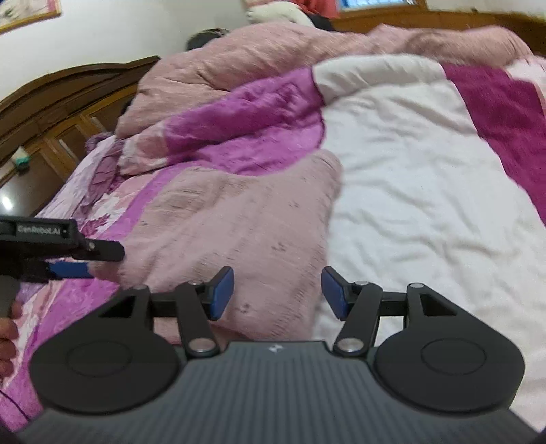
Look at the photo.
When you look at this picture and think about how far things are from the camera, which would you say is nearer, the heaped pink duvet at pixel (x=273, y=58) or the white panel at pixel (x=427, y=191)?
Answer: the white panel
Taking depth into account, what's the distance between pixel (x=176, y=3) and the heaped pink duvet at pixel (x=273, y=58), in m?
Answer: approx. 2.352 m
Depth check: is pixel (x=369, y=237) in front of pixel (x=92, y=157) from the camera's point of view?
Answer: yes
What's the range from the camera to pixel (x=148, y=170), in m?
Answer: approx. 0.616 m
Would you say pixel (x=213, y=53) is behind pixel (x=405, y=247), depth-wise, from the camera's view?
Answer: yes
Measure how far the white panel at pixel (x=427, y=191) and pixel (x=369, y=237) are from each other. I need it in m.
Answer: approx. 0.095 m
